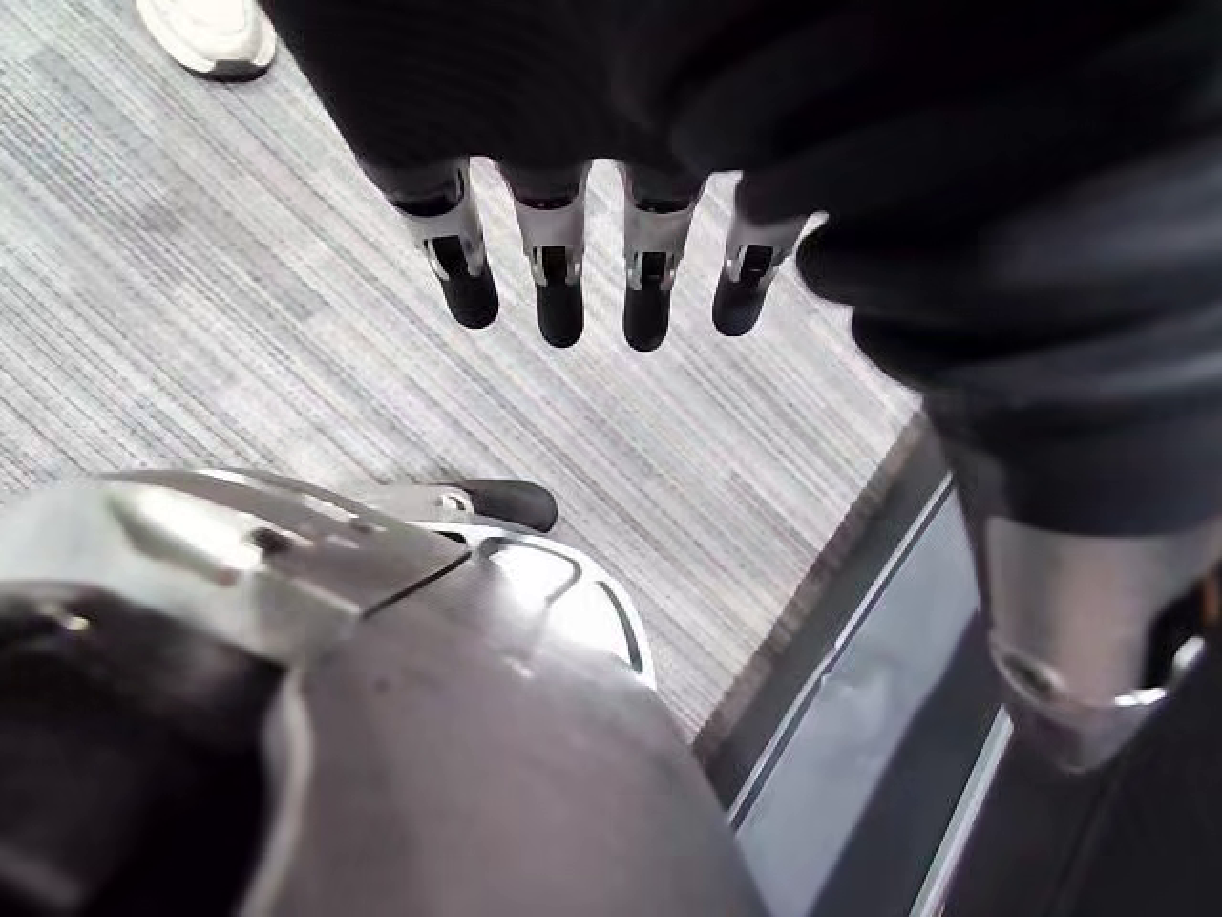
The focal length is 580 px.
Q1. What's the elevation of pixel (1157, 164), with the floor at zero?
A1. 0.570 metres

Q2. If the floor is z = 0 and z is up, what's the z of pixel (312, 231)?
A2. 0.000 metres

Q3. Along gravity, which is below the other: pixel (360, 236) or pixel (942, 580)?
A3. Pixel (360, 236)

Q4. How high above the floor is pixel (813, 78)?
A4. 0.558 metres

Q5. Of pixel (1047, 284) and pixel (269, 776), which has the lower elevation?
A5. Pixel (269, 776)

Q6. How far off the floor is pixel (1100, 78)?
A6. 0.571 metres

